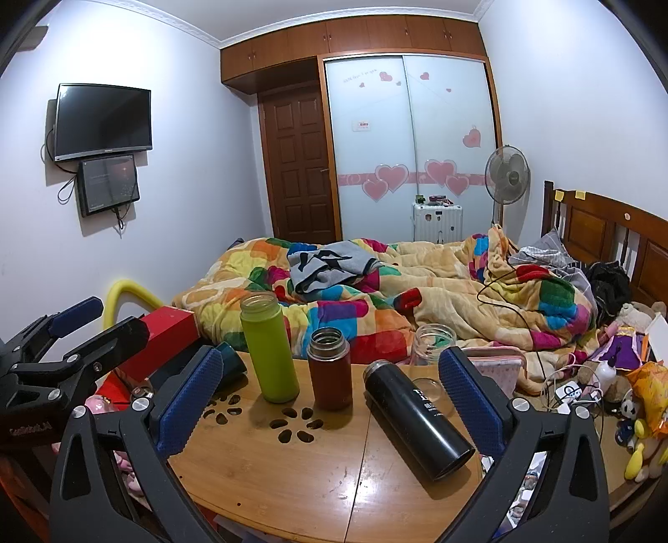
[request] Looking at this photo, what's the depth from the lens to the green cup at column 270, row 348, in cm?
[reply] It's about 35.2 cm away.
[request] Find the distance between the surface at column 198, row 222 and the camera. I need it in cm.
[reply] That's 187.2 cm.
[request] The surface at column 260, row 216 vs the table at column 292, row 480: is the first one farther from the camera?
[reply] yes
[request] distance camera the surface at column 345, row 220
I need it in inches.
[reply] Somewhere near 91.6 in.
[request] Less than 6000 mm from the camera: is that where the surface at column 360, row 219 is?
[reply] yes
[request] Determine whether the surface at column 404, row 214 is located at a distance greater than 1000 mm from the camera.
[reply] yes
